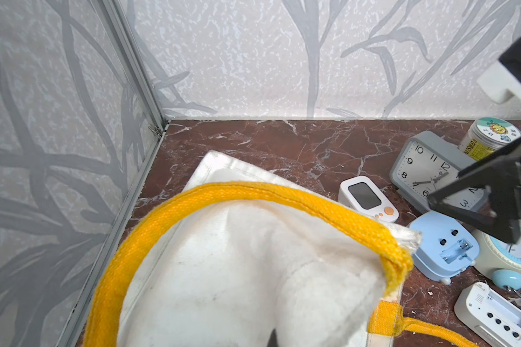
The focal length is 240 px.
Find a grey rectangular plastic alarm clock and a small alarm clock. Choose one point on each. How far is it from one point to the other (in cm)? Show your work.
Grey rectangular plastic alarm clock: pixel (428, 165), depth ≈ 40.9 cm
Small alarm clock: pixel (360, 194), depth ≈ 40.9 cm
Difference across the image ≈ 12.7 cm
Depth difference = 40.9 - 40.9 = 0.0 cm
Straight-line distance = √(difference across the image² + depth difference²) = √(12.7² + 0.0²) = 12.7 cm
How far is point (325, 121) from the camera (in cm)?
59.0
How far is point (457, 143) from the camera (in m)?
0.56
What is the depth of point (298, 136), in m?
0.55
